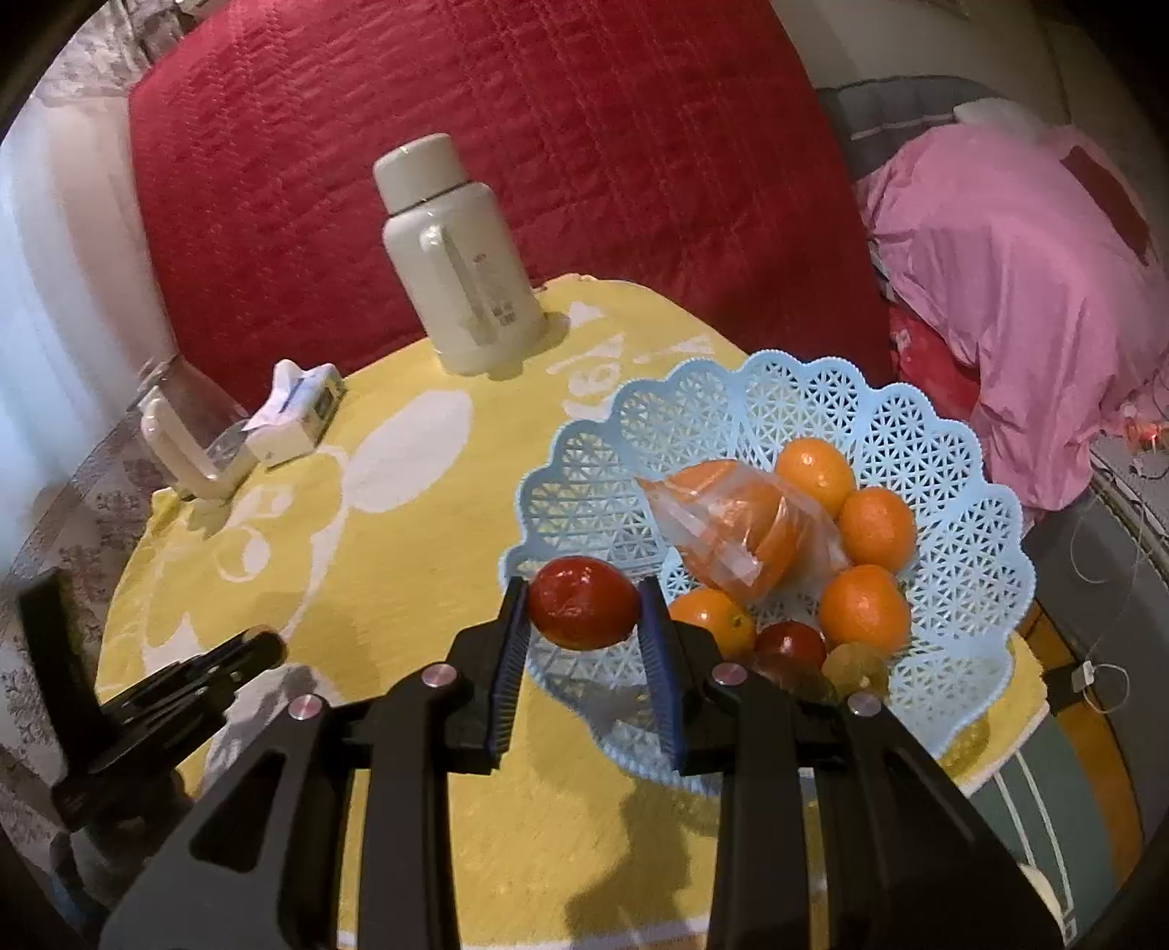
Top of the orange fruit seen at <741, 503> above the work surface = 6.2 cm.
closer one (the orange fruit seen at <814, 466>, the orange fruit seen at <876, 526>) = The orange fruit seen at <876, 526>.
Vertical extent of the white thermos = 22.3 cm.
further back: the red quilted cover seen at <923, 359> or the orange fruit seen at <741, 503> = The red quilted cover.
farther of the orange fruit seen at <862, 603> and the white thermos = The white thermos.
